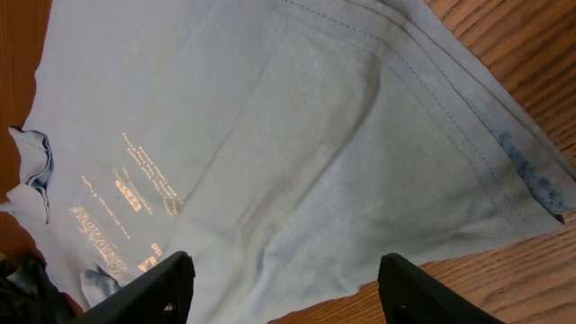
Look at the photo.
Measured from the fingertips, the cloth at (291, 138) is 0.112 meters away.
